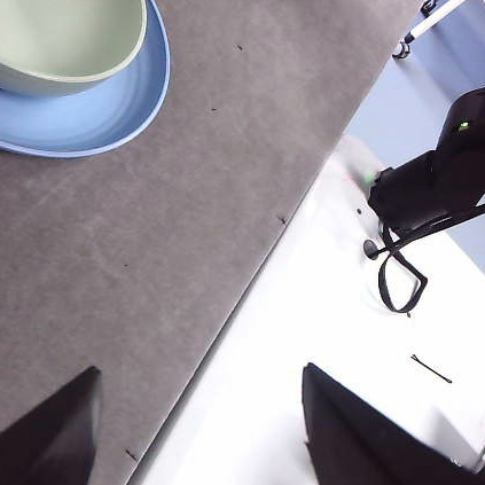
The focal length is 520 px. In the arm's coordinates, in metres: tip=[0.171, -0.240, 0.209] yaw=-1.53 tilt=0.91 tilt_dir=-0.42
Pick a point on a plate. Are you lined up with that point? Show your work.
Plate: pixel (92, 122)
Where the gripper would land if lowered vertically: (25, 443)
Error right in the picture: about 0.013 m
Error up in the picture: about 0.201 m
Picture right, in the arm's axes = (cos(yaw), sin(yaw)) = (cos(-1.53), sin(-1.53)) = (0.041, -0.999)
Picture up, in the arm's axes = (-sin(yaw), cos(yaw)) = (0.999, 0.041)
Move = error right * picture right + error up * picture up = 0.013 * (0.041, -0.999) + 0.201 * (0.999, 0.041) = (0.201, -0.005) m
Goal = tip + move = (0.171, -0.240) + (0.201, -0.005) = (0.372, -0.245) m
Distance to move = sqrt(0.201^2 + (-0.005)^2) = 0.201 m
Lined up (within 0.02 m)? 0.201 >= 0.02, so no
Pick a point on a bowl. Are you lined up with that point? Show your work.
Bowl: pixel (36, 37)
Where the gripper would land if lowered vertically: (25, 443)
Error right in the picture: about -0.031 m, ignoring height (the point only appears right of the landing spot because of the viewpoint)
Error up in the picture: about 0.251 m
Picture right, in the arm's axes = (cos(yaw), sin(yaw)) = (cos(-1.53), sin(-1.53)) = (0.041, -0.999)
Picture up, in the arm's axes = (-sin(yaw), cos(yaw)) = (0.999, 0.041)
Move = error right * picture right + error up * picture up = -0.031 * (0.041, -0.999) + 0.251 * (0.999, 0.041) = (0.249, 0.041) m
Goal = tip + move = (0.171, -0.240) + (0.249, 0.041) = (0.420, -0.199) m
Distance to move = sqrt(0.249^2 + 0.041^2) = 0.252 m
Lined up (within 0.02 m)? 0.252 >= 0.02, so no
